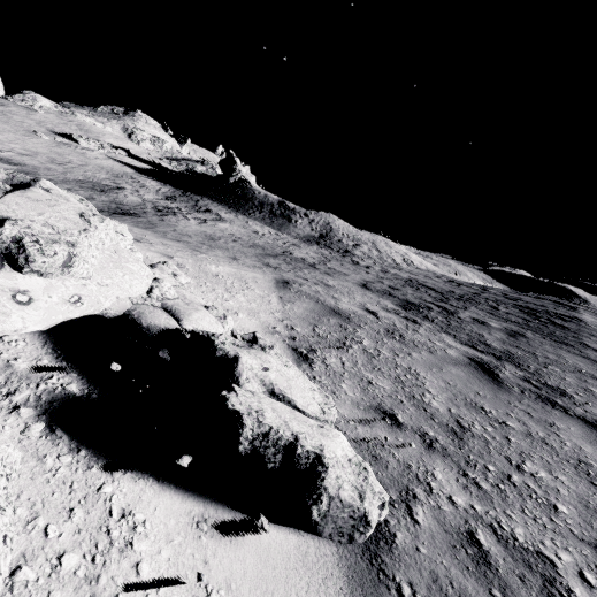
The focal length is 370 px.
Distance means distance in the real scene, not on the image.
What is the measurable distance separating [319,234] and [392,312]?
65.2 feet

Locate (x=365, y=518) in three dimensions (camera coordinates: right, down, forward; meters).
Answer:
(0.41, 1.36, 2.39)

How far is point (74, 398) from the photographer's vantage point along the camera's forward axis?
2285mm

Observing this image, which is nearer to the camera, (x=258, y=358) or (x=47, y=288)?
(x=47, y=288)

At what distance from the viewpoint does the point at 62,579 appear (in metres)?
1.46

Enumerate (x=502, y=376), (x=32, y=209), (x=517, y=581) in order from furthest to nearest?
(x=502, y=376), (x=32, y=209), (x=517, y=581)

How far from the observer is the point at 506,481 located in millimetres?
3323

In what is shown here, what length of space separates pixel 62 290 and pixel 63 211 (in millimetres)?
848

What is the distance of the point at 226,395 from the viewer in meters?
2.32

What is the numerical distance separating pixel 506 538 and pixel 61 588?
2.73m

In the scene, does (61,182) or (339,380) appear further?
(61,182)

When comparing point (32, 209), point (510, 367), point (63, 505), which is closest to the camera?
point (63, 505)

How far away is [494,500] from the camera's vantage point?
9.99 ft

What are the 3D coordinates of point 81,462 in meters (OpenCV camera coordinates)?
(-1.13, 0.85, 1.93)

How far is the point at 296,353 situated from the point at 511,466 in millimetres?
2470

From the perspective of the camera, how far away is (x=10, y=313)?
202 centimetres

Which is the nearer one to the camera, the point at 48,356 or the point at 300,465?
the point at 300,465

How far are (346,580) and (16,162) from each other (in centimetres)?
2575

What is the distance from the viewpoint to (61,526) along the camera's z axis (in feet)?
5.33

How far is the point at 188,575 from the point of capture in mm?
1711

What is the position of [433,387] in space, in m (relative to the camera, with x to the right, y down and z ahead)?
(1.70, 1.11, 4.79)

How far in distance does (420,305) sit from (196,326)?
26.5ft

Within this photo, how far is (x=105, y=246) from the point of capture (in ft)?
10.1
